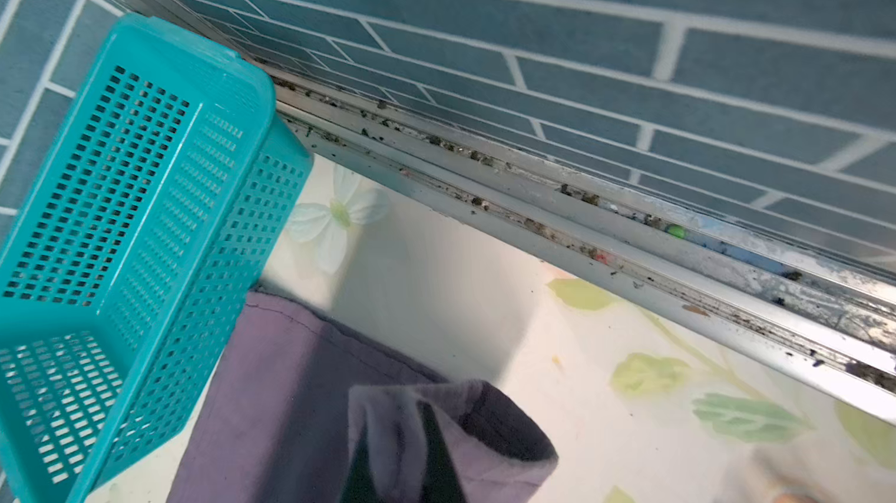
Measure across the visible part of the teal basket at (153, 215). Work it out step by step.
Physical size ≈ 35.9 cm
Edge pixels: (16, 494), (233, 51)
Size in pixels = √((233 - 16)² + (494 - 51)²) = 493 px
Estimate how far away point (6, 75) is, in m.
0.365
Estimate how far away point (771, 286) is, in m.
0.262
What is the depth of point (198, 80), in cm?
42.3
